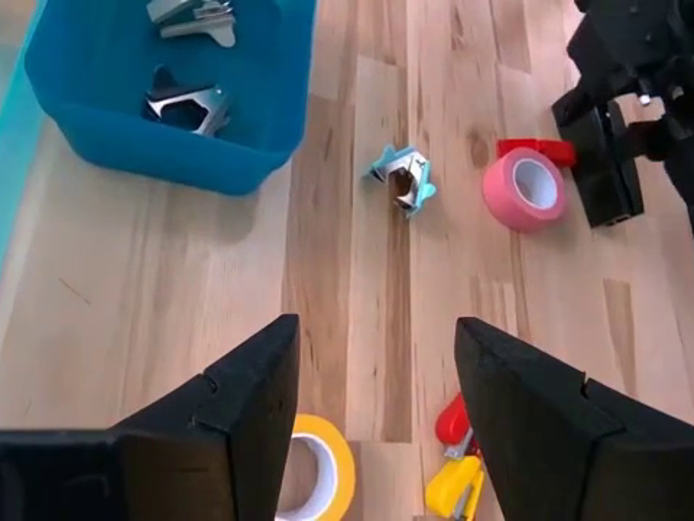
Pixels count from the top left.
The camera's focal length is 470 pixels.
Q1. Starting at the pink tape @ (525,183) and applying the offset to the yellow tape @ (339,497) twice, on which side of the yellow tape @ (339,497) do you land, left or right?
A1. left

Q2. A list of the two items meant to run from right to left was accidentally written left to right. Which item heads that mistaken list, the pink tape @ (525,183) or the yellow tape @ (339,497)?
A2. the yellow tape

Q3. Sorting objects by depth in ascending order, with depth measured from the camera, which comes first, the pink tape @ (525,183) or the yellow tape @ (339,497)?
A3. the yellow tape

